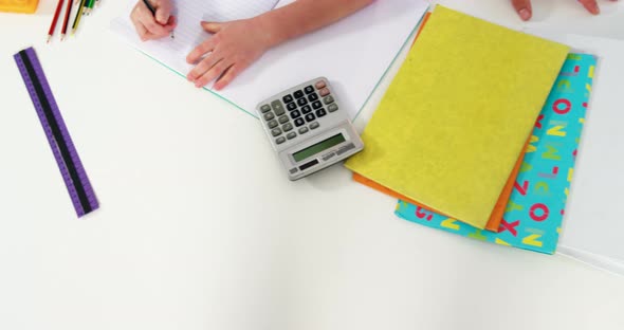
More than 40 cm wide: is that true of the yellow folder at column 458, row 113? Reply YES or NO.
NO
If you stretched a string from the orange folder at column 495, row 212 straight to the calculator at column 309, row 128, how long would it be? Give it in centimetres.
32.4
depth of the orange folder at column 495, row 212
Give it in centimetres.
101.1
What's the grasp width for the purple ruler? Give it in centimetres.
3.4
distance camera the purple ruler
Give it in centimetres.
112.9
